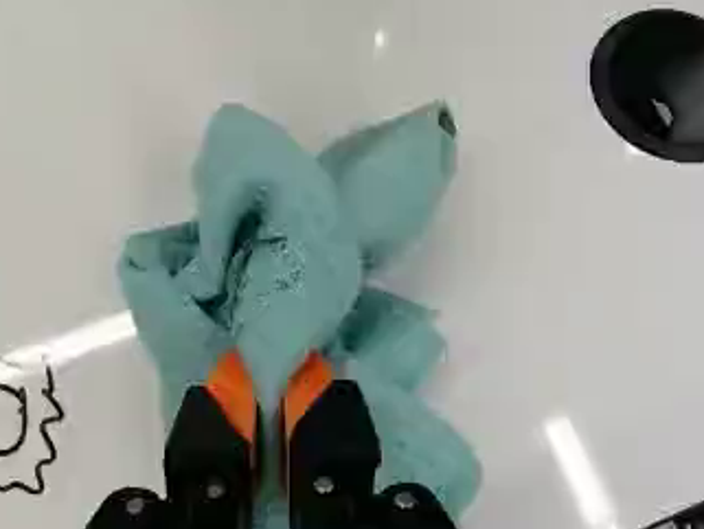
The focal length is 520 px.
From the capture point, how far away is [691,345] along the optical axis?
0.901 feet

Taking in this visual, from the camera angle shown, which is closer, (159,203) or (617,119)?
(159,203)

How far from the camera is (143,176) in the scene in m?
0.263

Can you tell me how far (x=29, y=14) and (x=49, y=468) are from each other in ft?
0.817

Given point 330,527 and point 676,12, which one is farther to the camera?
point 676,12

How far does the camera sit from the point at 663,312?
0.277 m

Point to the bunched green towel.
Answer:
(288, 268)

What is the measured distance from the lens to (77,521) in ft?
0.724

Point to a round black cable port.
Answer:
(676, 86)

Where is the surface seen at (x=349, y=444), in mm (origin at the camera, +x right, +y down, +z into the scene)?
(-1, 43, 126)

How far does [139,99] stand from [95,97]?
2.4cm

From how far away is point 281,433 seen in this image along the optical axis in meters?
0.140

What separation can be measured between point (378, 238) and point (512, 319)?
10.4 cm

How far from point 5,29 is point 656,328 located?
0.378 m

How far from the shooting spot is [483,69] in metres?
0.300

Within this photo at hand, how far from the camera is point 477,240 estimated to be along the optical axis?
27.5 centimetres

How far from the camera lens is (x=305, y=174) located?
0.179 metres

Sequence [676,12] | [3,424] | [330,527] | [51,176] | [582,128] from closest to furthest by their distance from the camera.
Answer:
[330,527] → [3,424] → [51,176] → [582,128] → [676,12]

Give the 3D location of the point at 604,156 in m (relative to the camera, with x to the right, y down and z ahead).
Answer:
(0.128, -0.055, 0.295)
